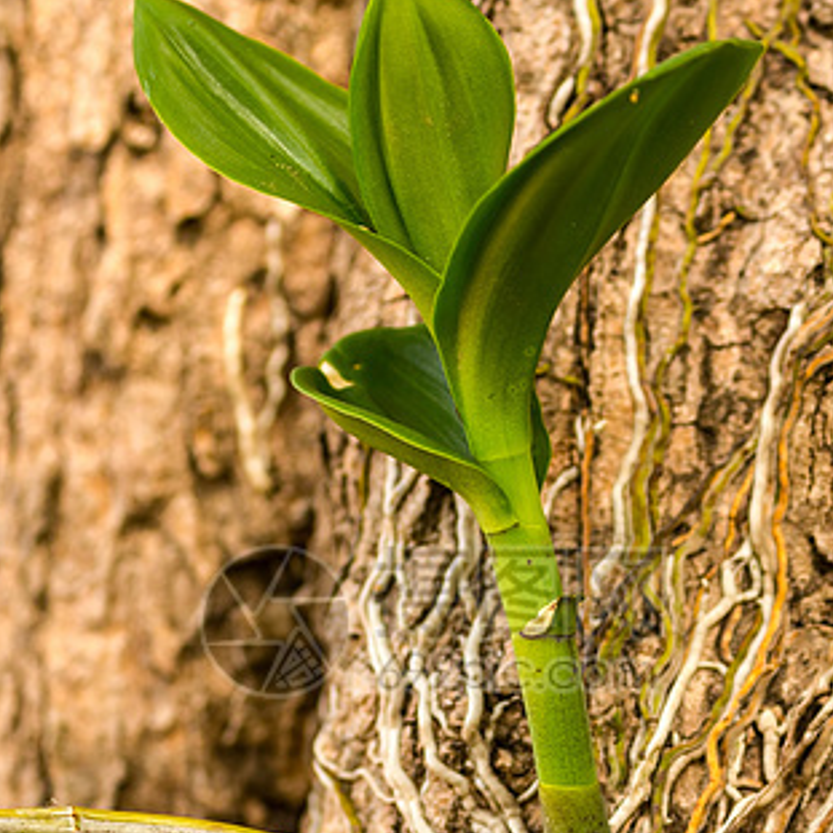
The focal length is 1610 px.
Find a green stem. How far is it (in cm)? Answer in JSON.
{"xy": [558, 705], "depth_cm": 23.9}
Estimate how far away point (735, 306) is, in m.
0.288
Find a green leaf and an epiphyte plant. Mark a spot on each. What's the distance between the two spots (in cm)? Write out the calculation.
Green leaf: pixel (563, 234), depth ≈ 21.5 cm
Epiphyte plant: pixel (456, 279), depth ≈ 21.5 cm
Offset in the image plane ≈ 1.5 cm
Depth offset = 21.5 - 21.5 = 0.0 cm
Total distance = √(offset in the image plane² + depth offset²) = √(1.5² + 0.0²) = 1.5 cm
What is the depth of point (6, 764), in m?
0.347
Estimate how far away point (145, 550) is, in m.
0.345
